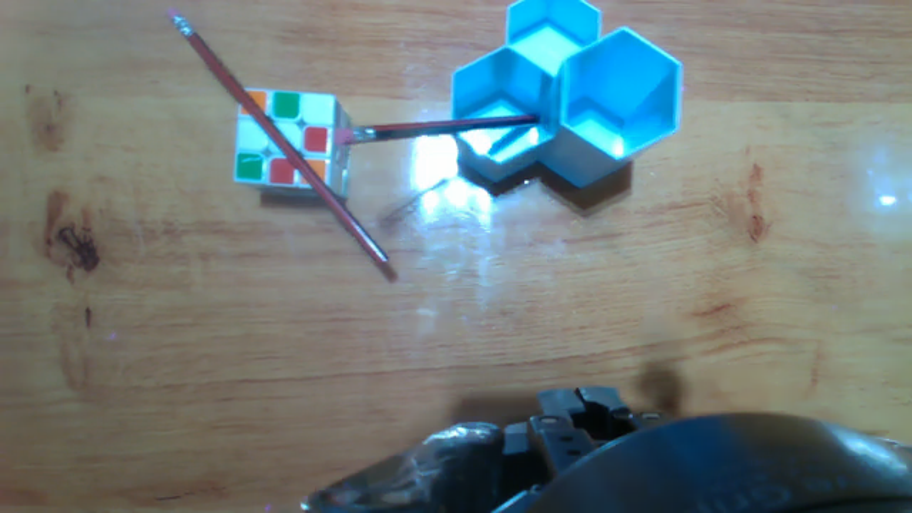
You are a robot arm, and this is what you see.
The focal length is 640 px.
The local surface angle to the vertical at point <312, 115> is 89 degrees.
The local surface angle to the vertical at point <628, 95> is 1 degree.
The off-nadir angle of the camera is 2 degrees.
